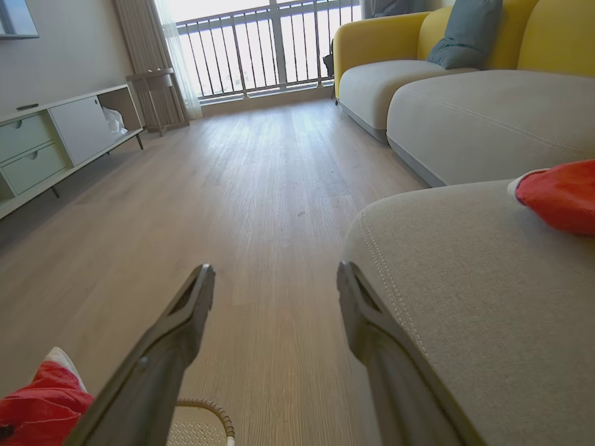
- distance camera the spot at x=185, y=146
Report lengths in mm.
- 2278 millimetres
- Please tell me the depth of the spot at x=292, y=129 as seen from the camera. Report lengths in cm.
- 225.6 centimetres
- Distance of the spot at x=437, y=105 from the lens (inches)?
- 40.7 inches
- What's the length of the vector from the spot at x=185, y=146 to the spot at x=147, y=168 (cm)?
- 43.6 centimetres
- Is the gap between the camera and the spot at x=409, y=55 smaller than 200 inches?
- yes
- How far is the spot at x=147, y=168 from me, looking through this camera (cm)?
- 192.9 centimetres
